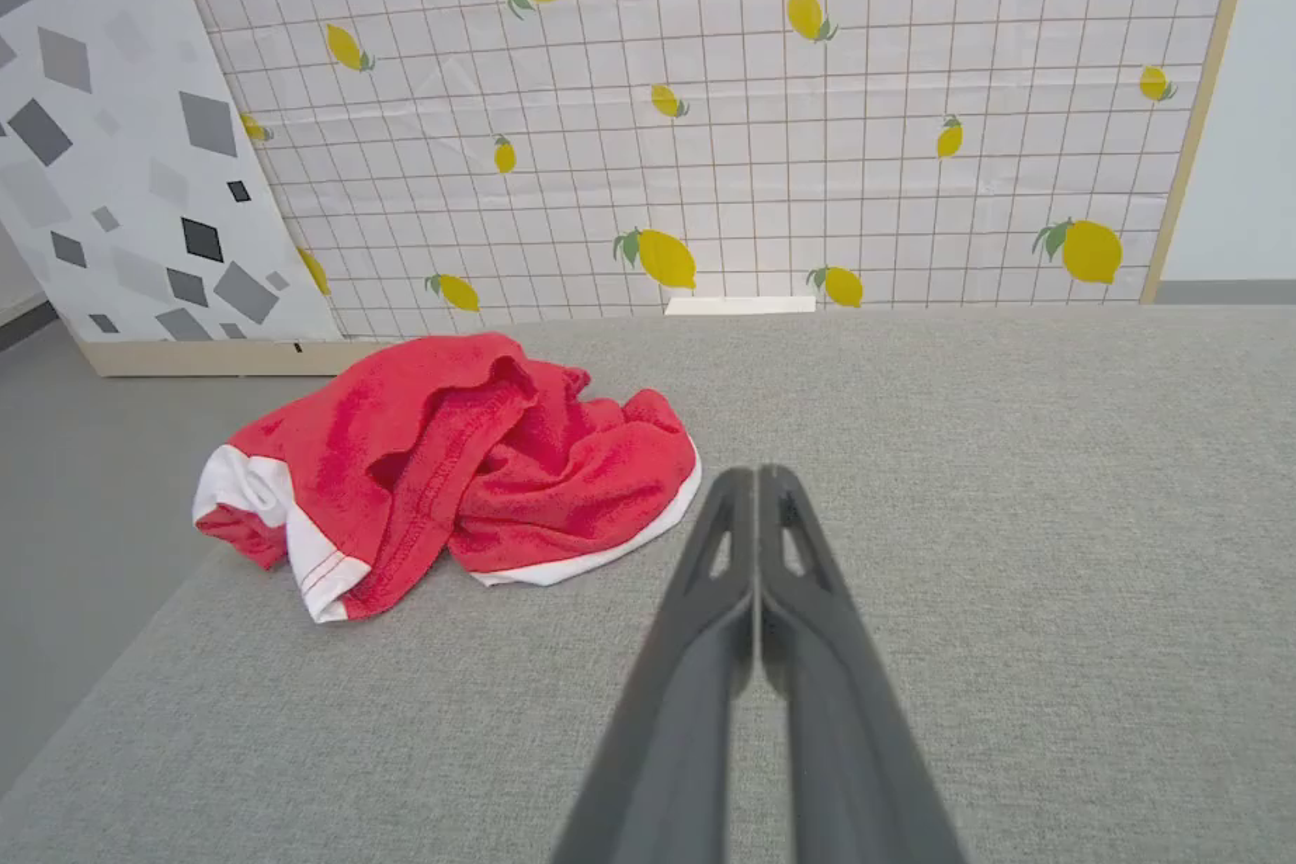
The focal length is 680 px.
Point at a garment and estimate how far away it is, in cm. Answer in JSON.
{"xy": [452, 453], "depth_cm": 29.5}
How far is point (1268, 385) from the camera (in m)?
0.364
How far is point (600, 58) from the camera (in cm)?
84.5
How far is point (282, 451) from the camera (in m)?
0.314
